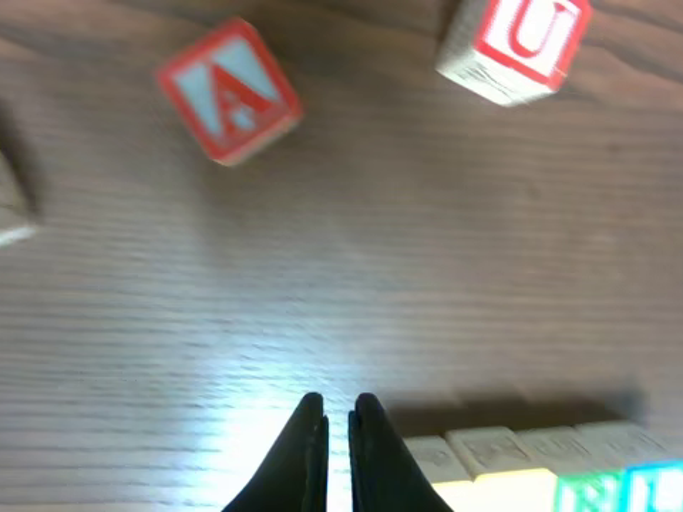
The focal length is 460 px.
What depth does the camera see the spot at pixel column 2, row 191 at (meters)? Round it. Around 0.14 meters.
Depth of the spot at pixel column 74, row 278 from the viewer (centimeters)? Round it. About 16 centimeters.
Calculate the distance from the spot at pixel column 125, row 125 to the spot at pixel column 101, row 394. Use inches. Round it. It's about 4 inches.
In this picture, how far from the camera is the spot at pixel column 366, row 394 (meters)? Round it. Somewhere near 0.09 meters.
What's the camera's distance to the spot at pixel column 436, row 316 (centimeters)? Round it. About 18 centimeters.
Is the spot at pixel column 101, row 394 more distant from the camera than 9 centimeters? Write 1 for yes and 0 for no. 1
